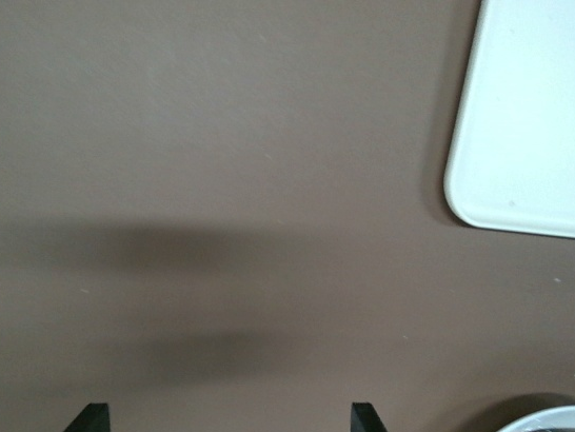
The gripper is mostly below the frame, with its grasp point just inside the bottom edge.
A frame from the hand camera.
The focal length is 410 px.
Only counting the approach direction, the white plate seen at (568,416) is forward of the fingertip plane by 6.0 in.
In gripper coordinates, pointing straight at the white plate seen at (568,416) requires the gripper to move down.
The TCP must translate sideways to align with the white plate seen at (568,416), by 10.2 in right.
